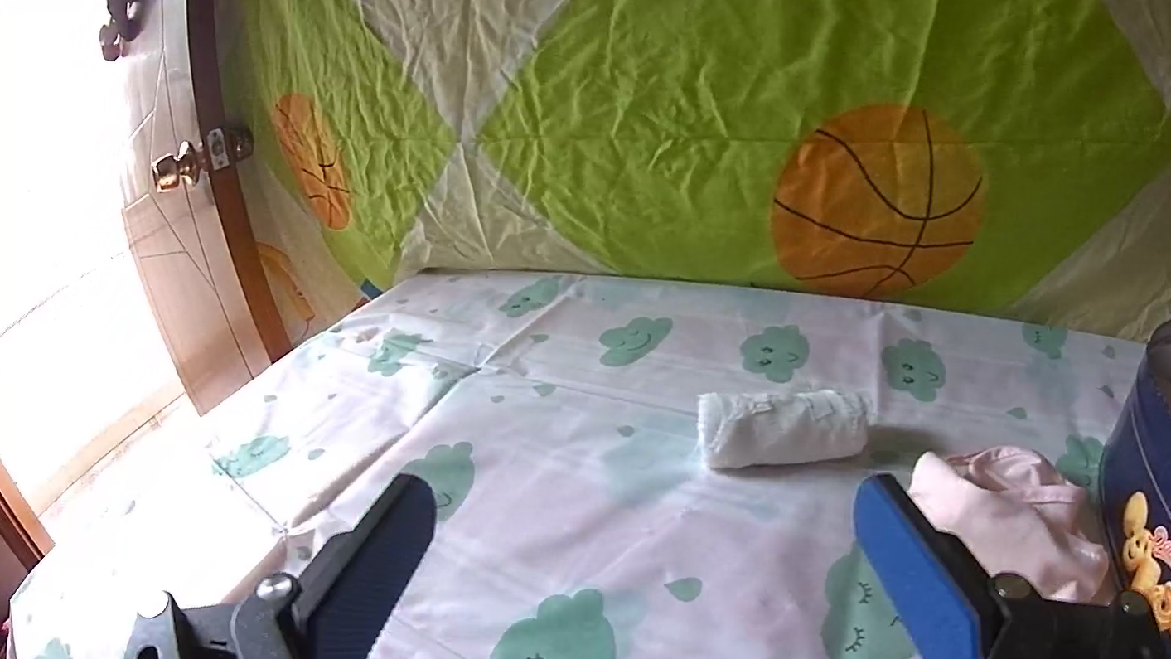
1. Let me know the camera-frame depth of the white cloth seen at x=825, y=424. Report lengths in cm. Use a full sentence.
The white cloth seen at x=825, y=424 is at a depth of 21 cm.
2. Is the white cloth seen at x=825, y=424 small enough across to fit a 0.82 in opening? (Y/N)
N
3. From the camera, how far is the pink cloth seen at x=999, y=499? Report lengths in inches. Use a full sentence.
Relative to the camera, the pink cloth seen at x=999, y=499 sits at a depth of 6 in.
